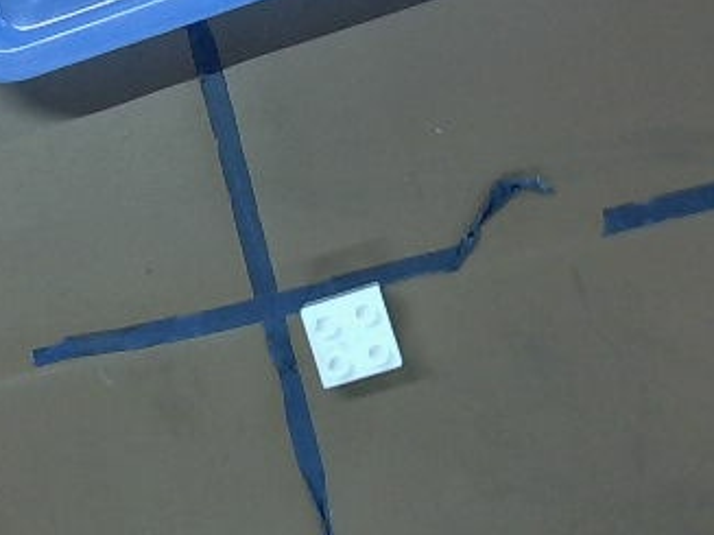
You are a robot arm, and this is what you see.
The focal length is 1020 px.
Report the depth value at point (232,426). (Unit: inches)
16.4 inches
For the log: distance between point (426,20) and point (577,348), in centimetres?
14.2 centimetres
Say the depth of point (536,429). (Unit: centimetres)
41.1 centimetres
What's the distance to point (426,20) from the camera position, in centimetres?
40.3 centimetres
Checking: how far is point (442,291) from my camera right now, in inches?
16.1 inches
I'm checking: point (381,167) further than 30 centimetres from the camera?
Yep
